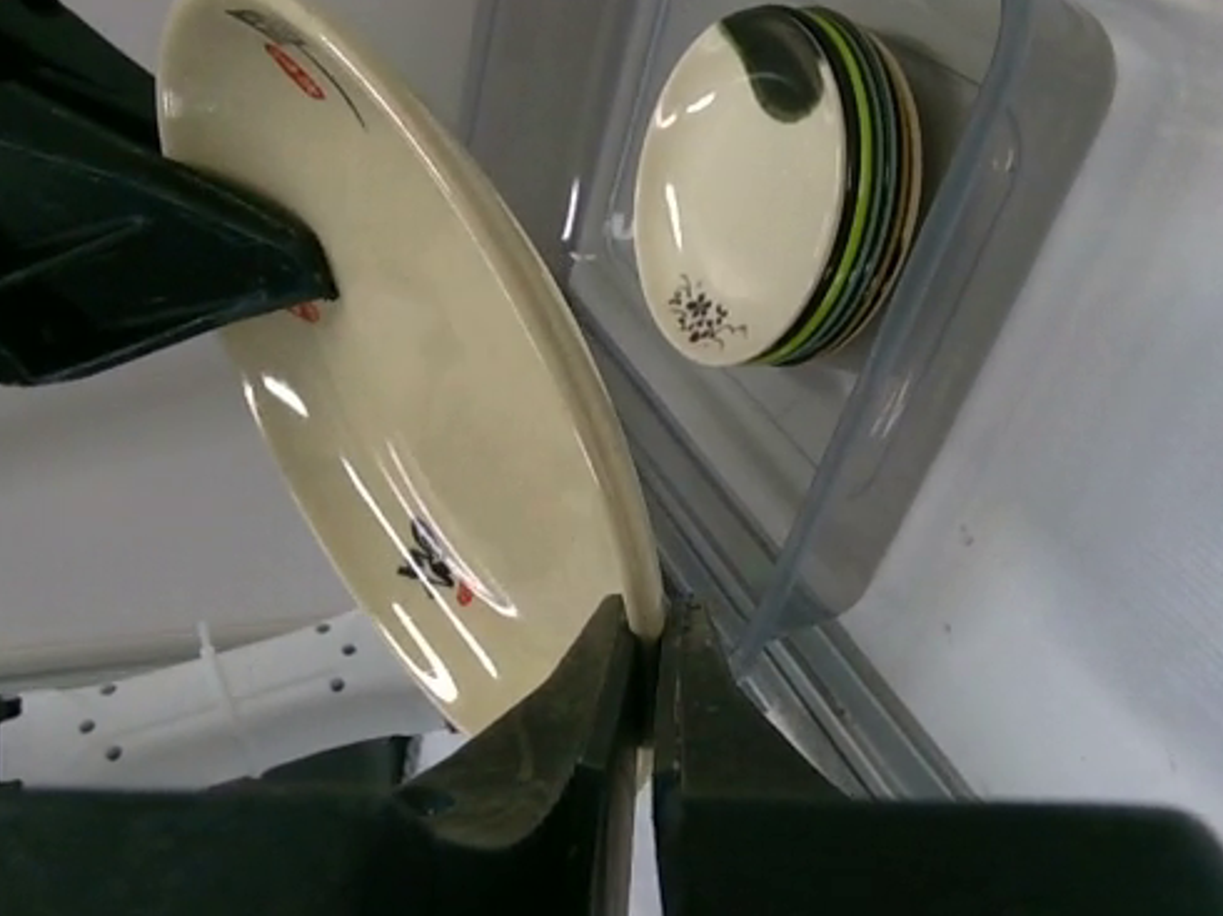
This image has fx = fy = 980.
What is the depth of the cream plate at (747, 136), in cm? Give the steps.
Actual size ≈ 14.7 cm
Edges: (741, 13), (741, 360)
Apparent size = 360 − 13 = 347 px
Depth = focal length × actual size / apparent size = 980 × 14.7 / 347 = 41.5 cm
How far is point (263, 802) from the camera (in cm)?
3.4
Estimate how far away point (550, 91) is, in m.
0.62
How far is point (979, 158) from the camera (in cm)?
28.3
